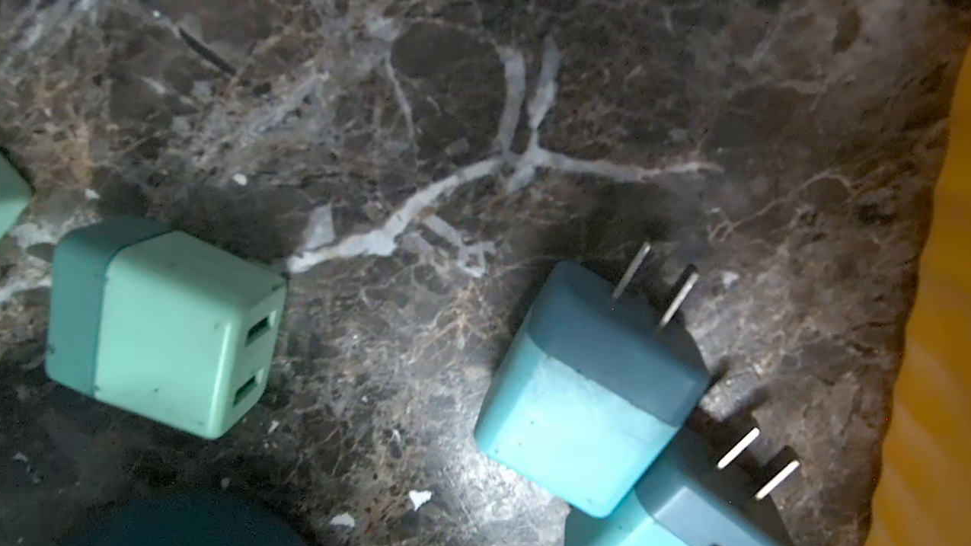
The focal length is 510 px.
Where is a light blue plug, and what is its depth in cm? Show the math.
Location: (598, 387)
Edges: (511, 345), (670, 440)
Span in the image = √((670 - 511)² + (440 - 345)²) = 185 px
Actual span ≈ 4.2 cm
Depth = focal length × actual span / span in the image = 510 × 4.2 / 185 = 11.6 cm
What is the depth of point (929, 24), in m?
0.114
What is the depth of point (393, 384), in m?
0.154
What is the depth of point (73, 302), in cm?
12.6
